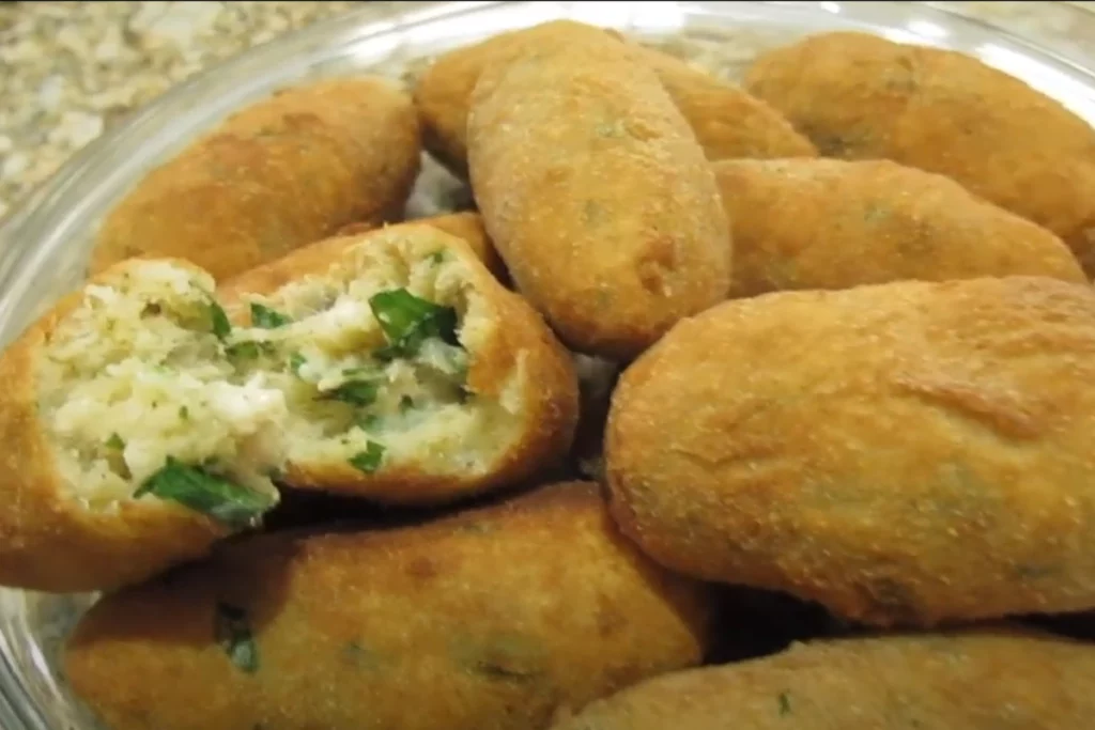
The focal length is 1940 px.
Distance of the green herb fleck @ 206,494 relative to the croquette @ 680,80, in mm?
133mm
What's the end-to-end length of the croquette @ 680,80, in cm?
7.6cm
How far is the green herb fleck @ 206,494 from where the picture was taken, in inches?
11.3in
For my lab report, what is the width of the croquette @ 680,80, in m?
0.039m
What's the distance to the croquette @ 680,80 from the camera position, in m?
0.368m
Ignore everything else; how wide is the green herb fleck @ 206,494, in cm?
0.6cm
